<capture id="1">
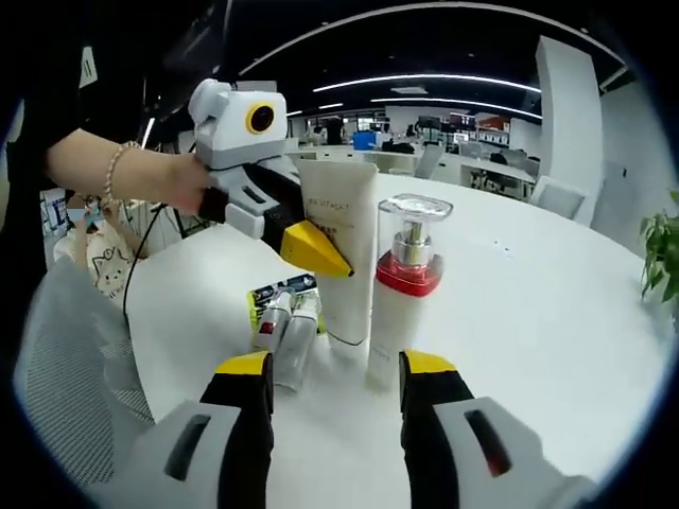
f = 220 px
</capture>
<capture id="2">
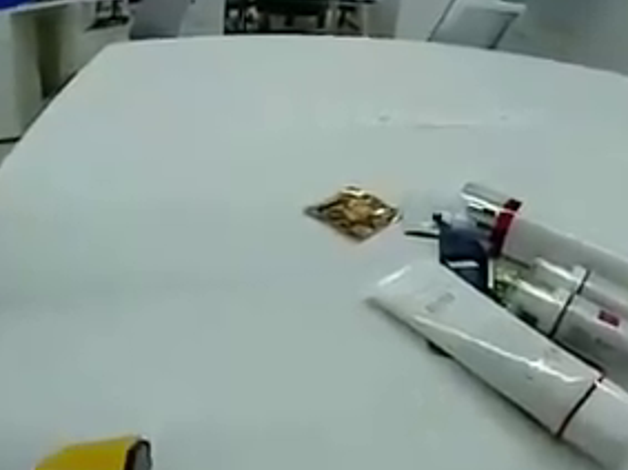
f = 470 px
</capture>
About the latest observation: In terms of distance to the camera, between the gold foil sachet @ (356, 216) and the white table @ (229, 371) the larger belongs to the gold foil sachet.
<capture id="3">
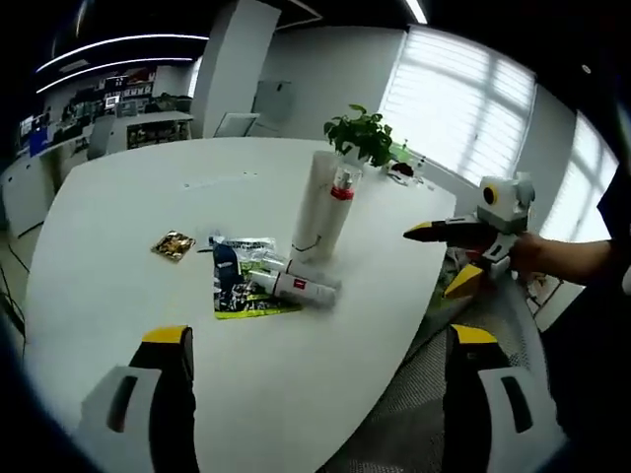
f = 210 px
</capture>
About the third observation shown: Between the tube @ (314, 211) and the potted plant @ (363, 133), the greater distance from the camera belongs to the potted plant.
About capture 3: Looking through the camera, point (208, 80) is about 73 inches away.
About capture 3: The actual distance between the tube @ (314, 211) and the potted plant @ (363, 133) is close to 31 inches.
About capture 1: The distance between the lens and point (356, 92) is 190 inches.
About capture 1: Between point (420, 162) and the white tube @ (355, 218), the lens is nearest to the white tube @ (355, 218).
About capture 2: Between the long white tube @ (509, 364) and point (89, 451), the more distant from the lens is the long white tube @ (509, 364).
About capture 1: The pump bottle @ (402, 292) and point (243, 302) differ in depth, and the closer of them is the pump bottle @ (402, 292).
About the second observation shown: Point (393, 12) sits 108 inches from the camera.
